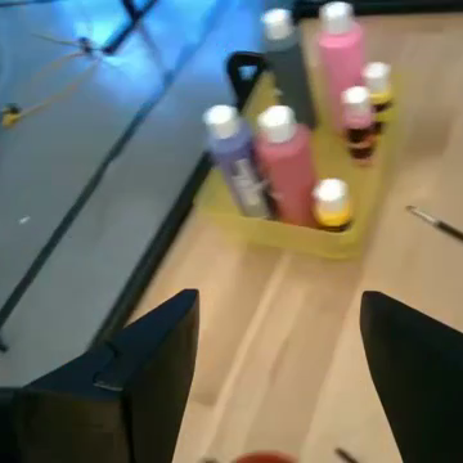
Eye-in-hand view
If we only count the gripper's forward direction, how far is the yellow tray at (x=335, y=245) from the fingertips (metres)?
Roughly 0.301 m.

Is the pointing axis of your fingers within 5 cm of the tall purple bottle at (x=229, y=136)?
Yes.

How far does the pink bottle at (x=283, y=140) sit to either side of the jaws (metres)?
Right: 0.028 m.

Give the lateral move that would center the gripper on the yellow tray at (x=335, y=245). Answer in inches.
Right: 3.4 in.

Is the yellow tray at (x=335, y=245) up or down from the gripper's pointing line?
Down.

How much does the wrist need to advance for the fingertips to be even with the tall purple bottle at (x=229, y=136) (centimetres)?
Roughly 31.2 cm.

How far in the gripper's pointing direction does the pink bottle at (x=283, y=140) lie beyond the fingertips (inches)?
Roughly 11.3 in.

